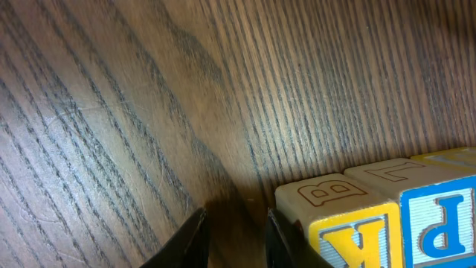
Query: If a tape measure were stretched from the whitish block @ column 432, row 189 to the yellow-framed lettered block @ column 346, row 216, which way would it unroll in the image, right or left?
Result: Left
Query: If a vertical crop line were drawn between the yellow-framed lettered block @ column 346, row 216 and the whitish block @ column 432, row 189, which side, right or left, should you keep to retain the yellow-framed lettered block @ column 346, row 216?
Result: Left
